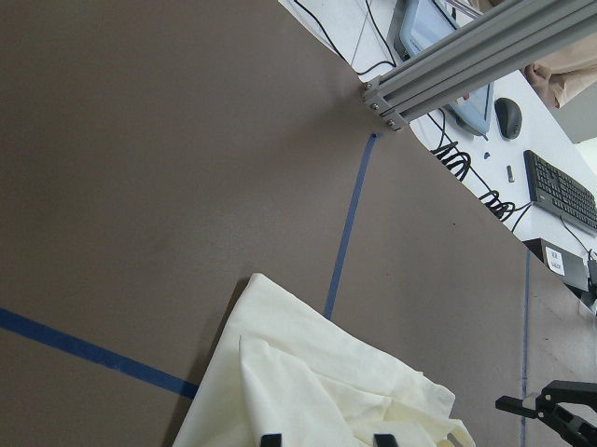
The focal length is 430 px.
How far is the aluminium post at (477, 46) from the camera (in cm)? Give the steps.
Physical size: about 6.4 cm
Opposite edges: (467, 24), (494, 80)
Size in pixels = sqrt((494 - 467)^2 + (80 - 24)^2) = 62 px
Depth = focal length * physical size / size in pixels = 430 * 6.4 / 62 = 44.4 cm
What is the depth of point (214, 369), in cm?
33.2
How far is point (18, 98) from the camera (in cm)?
28.9
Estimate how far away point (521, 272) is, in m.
0.72
